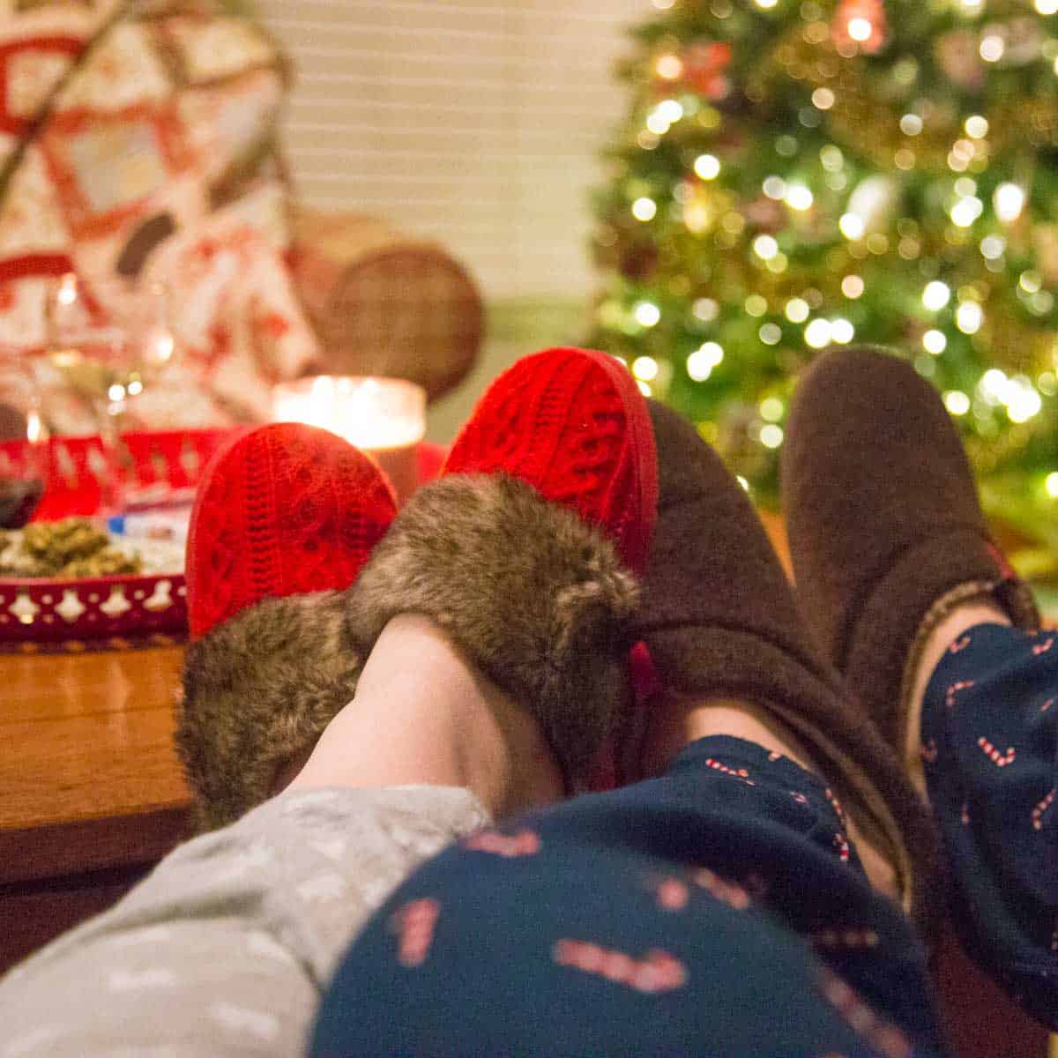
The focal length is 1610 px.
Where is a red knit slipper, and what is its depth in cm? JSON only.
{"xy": [271, 607], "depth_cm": 79.5}
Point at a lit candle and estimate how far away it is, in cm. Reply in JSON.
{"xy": [361, 418], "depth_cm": 93.0}
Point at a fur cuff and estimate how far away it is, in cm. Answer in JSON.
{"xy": [511, 601], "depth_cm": 73.6}
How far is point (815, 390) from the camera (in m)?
1.059
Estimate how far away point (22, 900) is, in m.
0.711
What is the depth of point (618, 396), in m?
0.857
